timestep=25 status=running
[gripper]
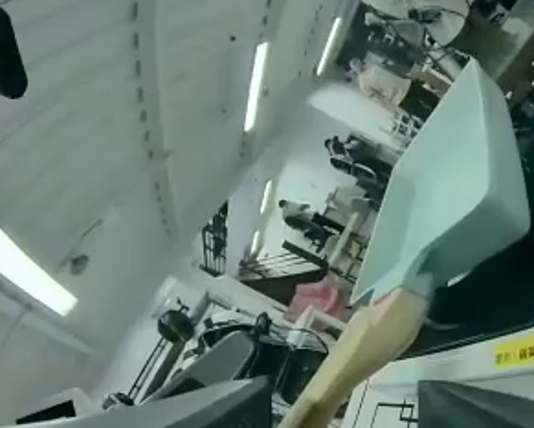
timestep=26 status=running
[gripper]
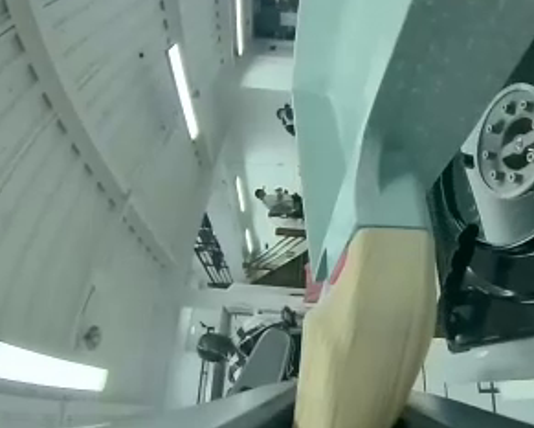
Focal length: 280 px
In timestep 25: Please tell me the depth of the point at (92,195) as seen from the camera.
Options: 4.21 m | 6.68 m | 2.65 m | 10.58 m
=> 2.65 m
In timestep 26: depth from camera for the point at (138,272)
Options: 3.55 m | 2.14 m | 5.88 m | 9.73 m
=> 3.55 m
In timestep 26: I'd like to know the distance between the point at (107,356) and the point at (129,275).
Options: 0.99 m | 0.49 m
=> 0.99 m
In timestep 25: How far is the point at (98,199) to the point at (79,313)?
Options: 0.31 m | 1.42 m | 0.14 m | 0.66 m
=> 1.42 m
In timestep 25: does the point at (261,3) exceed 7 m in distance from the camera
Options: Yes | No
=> No
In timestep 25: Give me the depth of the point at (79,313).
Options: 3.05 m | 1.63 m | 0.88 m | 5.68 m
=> 3.05 m
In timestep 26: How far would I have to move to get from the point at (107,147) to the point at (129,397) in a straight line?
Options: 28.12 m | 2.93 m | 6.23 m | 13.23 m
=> 2.93 m
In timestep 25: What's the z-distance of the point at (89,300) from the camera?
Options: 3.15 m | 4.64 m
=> 3.15 m
